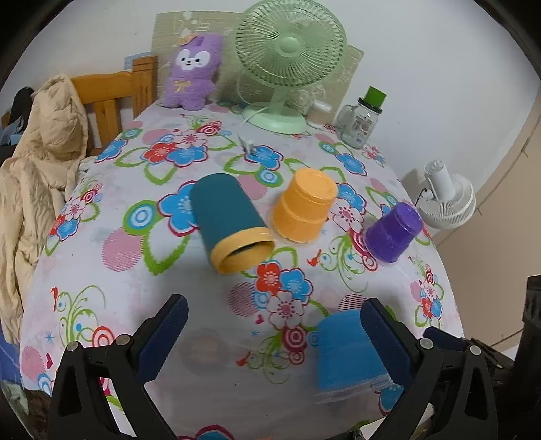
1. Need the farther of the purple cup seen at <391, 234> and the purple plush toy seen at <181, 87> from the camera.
purple plush toy
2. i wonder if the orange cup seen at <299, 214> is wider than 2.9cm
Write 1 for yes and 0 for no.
1
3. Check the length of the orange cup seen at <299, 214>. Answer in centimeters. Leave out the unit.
9.0
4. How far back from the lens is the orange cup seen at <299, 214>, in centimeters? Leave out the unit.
23.0
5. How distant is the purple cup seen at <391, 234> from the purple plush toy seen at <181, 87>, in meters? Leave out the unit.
0.543
